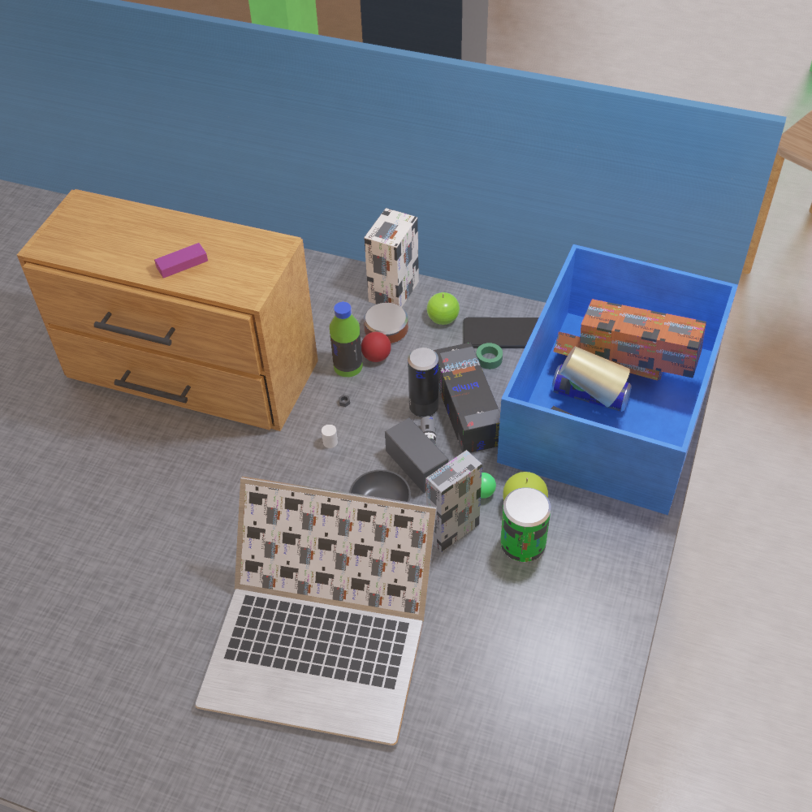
camera-to-spot at pixel (x=788, y=194) distance: 3.45m
the box located at (x=392, y=257) depth from viewpoint: 2.00m
the ball located at (x=376, y=347) camera range: 1.98m
distance the block located at (x=413, y=451) to the ball located at (x=376, y=347): 0.26m
the block located at (x=413, y=451) distance to camera: 1.81m
proximity winner the spot at pixel (x=671, y=716) vs the spot at pixel (x=654, y=485): the spot at pixel (x=654, y=485)
